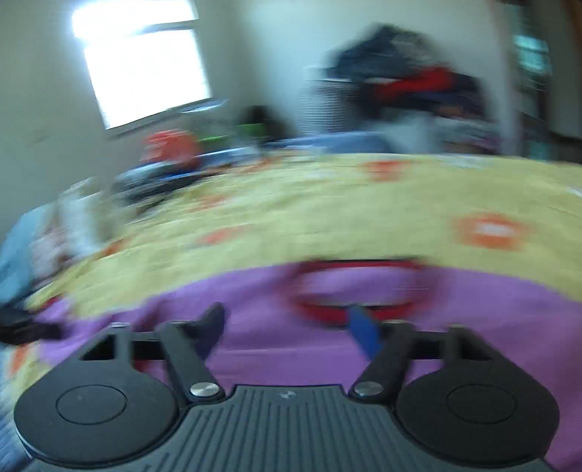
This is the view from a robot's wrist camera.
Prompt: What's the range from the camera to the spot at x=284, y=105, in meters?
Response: 2.773

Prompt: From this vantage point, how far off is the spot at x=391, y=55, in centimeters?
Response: 150.1

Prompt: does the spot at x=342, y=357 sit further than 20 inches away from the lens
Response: No.

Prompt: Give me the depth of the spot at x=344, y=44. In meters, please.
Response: 2.049

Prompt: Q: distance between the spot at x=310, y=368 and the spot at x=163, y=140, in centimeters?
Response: 166.8

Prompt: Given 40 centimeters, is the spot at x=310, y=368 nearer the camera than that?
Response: Yes.

